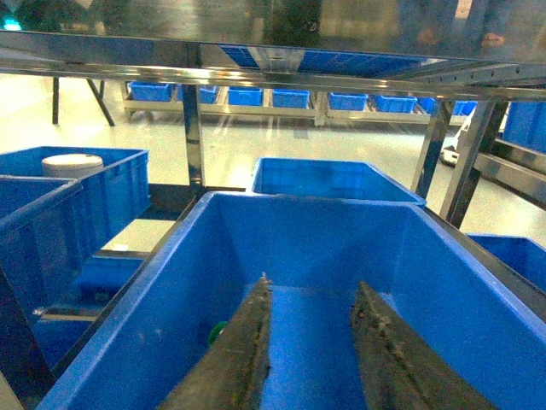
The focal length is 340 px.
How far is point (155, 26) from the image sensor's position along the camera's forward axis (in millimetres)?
159

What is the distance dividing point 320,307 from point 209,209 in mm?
244

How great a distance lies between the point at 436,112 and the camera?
902 mm

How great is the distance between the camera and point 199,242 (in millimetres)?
467

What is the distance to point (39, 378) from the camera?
30.8cm

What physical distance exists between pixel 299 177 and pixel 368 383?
919 millimetres

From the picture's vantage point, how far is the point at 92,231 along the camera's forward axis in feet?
2.220

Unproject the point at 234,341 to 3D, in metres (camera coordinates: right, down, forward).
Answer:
(-0.010, 0.028, 0.072)

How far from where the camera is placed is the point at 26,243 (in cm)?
45.2

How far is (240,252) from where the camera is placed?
598 millimetres

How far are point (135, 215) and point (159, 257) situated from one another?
61.2cm

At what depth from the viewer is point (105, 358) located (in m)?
0.227

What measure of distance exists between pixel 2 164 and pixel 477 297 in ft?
3.407

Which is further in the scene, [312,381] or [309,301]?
[309,301]

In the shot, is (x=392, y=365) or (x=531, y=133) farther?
(x=531, y=133)

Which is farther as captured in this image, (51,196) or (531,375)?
(51,196)

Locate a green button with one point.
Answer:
(219, 331)

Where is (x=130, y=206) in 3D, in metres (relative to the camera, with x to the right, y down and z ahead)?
(-0.382, -0.014, 0.871)
